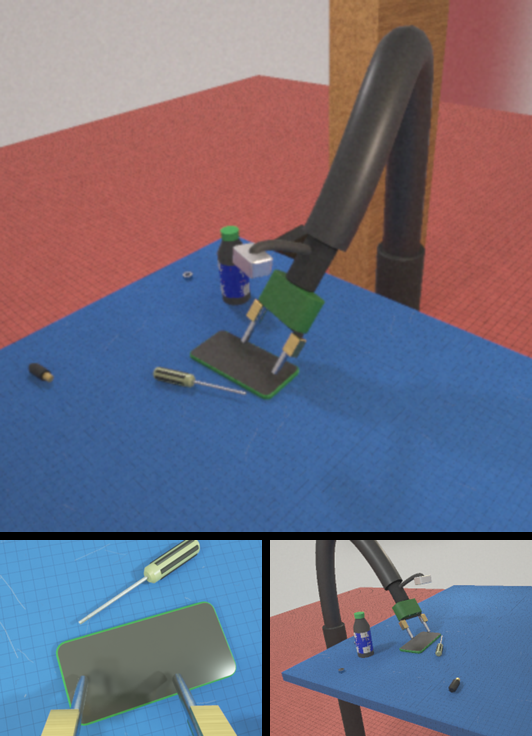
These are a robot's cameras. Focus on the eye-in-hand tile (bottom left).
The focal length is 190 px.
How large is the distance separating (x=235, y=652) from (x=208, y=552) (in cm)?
11.0

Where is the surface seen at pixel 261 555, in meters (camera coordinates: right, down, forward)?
(0.142, -0.091, 0.215)

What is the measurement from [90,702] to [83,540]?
0.532 feet

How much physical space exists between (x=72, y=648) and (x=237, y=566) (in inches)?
7.62

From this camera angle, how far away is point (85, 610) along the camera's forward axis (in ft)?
0.594

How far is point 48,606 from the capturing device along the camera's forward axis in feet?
0.580

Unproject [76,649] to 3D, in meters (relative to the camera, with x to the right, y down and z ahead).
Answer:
(-0.050, 0.011, 0.166)

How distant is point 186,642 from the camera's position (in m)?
0.181

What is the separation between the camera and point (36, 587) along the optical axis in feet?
0.584

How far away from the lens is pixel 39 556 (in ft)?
0.601

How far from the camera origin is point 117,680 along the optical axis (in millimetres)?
167

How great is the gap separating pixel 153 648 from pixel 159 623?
25mm

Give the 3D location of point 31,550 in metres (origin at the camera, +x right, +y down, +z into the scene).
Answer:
(-0.102, -0.089, 0.183)

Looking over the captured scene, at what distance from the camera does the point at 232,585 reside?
0.674ft

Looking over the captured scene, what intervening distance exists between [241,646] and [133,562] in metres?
0.140

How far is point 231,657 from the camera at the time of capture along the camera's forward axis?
0.605 feet

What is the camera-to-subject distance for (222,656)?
0.601 ft
